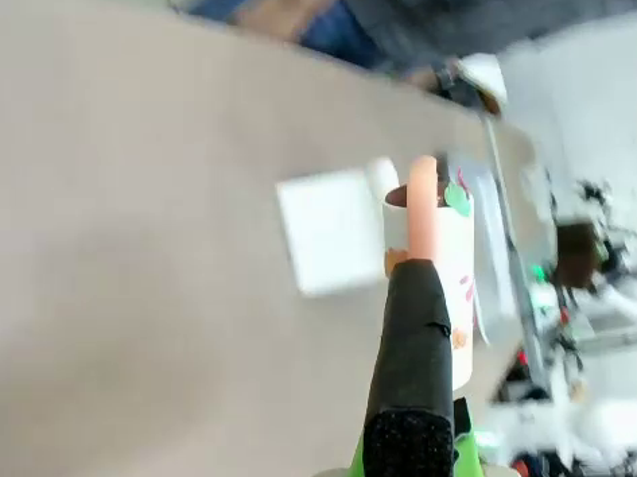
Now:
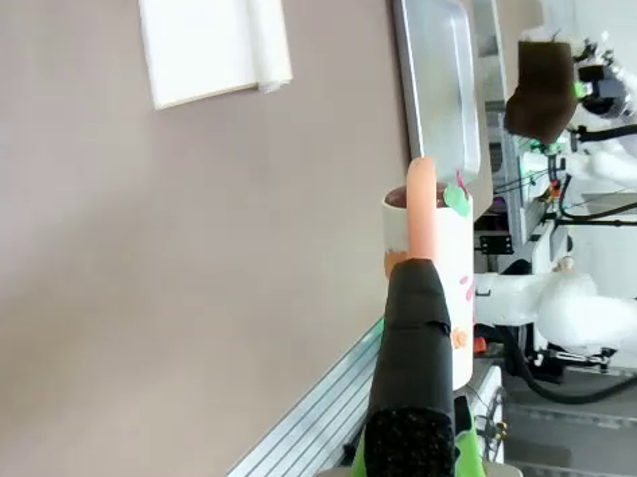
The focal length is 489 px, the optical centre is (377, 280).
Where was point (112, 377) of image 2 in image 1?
out of view
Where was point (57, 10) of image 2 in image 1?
[219, 202]
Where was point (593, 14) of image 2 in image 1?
[575, 136]
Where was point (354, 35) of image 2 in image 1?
hidden
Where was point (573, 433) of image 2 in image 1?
out of view
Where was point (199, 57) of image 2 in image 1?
[335, 248]
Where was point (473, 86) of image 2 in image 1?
[501, 237]
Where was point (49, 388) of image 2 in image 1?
out of view
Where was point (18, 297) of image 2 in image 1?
[208, 465]
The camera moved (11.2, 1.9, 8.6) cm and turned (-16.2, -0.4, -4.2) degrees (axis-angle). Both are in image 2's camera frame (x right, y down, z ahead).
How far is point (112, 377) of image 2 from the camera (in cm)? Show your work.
In image 1: out of view, so can't triangulate
Depth by eye ≈ 33.5 cm
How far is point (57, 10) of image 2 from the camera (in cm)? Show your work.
In image 1: (219, 202)
Lens distortion: too large to triangulate
Depth by eye ≈ 25.5 cm
